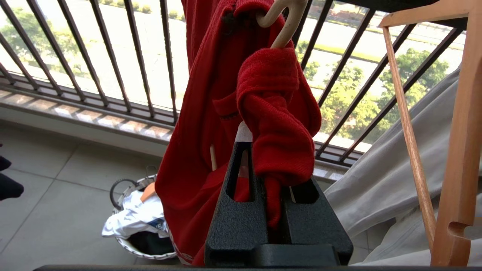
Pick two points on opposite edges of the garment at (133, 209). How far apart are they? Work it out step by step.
True size: about 16.3 cm
Edge pixels: (133, 191), (135, 233)
Size in pixels = sqrt((135 - 133)^2 + (233 - 191)^2) = 42 px
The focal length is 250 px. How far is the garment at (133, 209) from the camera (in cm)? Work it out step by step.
Distance = focal length * true size / size in pixels = 250 * 16.3 / 42 = 97.0 cm
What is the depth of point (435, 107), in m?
0.495
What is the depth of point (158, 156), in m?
1.303
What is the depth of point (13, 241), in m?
1.114
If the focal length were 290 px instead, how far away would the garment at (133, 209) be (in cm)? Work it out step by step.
Distance = focal length * true size / size in pixels = 290 * 16.3 / 42 = 112.5 cm
